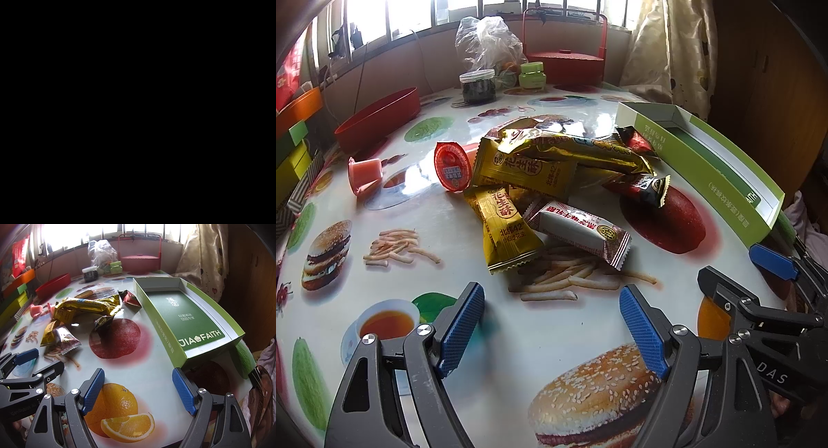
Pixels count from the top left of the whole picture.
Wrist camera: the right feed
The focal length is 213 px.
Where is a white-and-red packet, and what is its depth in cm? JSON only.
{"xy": [580, 231], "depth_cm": 12.8}
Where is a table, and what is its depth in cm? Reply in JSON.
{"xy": [469, 213], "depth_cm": 15.9}
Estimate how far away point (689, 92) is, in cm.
50.4
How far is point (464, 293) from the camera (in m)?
0.099
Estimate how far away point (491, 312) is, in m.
0.114
